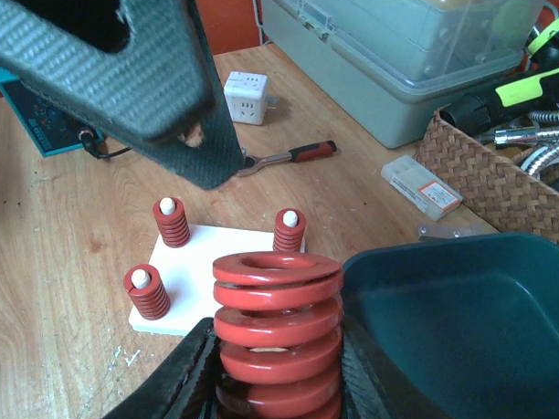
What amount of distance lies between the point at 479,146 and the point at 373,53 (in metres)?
0.177

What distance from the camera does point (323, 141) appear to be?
499 mm

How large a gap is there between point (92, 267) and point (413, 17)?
0.450m

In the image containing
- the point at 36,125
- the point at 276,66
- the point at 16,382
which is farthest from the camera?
the point at 276,66

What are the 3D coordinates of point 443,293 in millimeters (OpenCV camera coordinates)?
(173, 89, 374)

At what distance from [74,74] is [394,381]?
74 millimetres

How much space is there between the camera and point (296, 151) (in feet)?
1.596

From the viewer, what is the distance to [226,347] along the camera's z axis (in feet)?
0.248

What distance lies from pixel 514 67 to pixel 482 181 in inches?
7.53

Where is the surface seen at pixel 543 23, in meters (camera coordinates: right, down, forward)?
(0.351, -0.247, 0.470)

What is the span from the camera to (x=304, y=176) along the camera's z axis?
18.83 inches

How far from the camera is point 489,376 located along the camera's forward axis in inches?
12.73

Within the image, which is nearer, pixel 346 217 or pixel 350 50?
pixel 346 217

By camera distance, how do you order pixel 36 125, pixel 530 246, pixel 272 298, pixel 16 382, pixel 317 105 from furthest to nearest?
pixel 317 105 > pixel 36 125 > pixel 530 246 > pixel 16 382 > pixel 272 298

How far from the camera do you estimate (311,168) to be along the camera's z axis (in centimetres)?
48.8

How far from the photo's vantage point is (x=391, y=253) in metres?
0.330

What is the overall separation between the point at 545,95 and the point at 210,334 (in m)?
0.493

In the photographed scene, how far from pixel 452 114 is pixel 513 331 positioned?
9.75 inches

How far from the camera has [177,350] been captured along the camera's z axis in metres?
0.073

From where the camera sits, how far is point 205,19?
2.218 ft

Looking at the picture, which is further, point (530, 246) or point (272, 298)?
point (530, 246)

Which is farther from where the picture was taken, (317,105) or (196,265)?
(317,105)

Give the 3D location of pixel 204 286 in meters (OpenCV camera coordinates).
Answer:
(-0.075, 0.076, 0.352)
